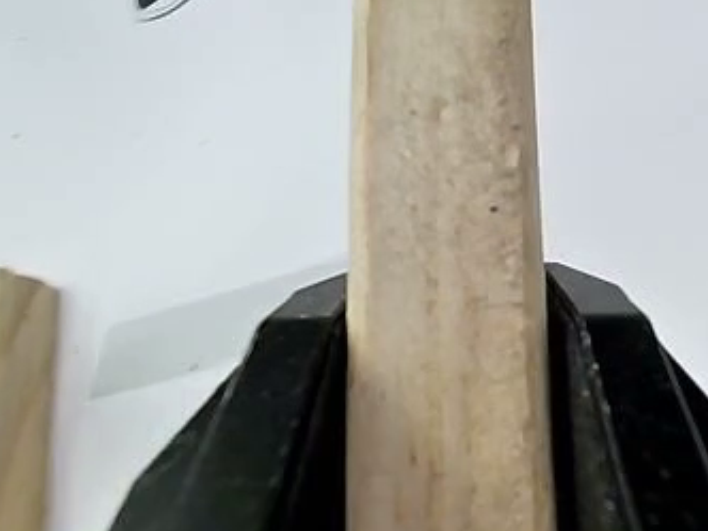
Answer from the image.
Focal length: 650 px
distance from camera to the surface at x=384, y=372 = 7.0cm
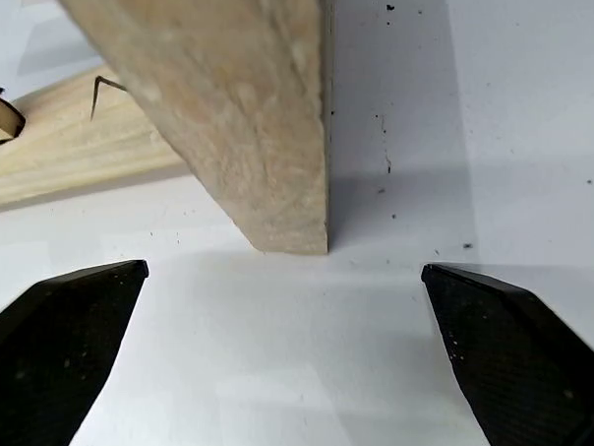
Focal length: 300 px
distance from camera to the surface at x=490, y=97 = 12.2cm
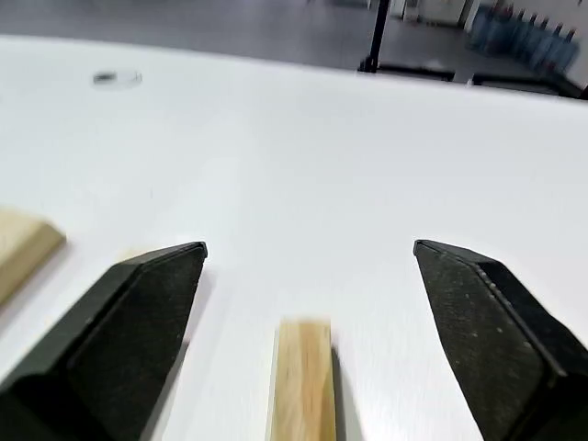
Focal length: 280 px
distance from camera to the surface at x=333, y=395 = 12.1cm
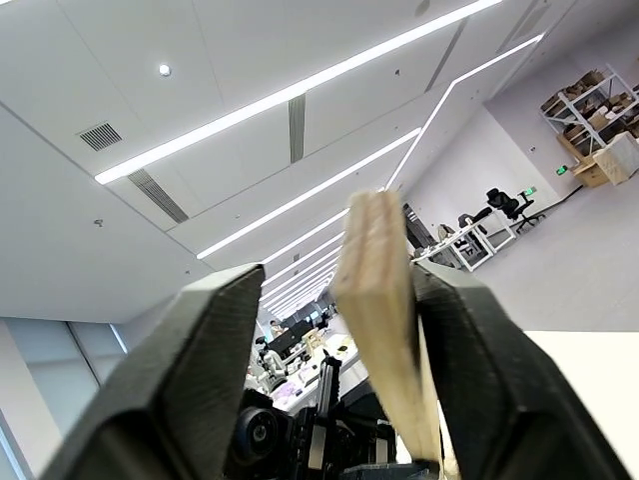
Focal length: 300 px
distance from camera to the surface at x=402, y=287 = 6.7cm
